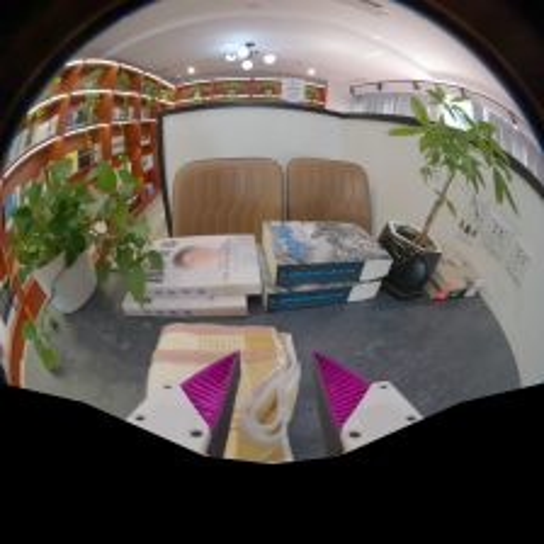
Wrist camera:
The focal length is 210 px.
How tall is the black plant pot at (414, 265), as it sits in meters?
0.110
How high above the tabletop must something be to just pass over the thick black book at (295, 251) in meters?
0.086
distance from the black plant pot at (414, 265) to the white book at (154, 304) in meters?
0.441
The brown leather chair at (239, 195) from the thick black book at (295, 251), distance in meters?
0.514
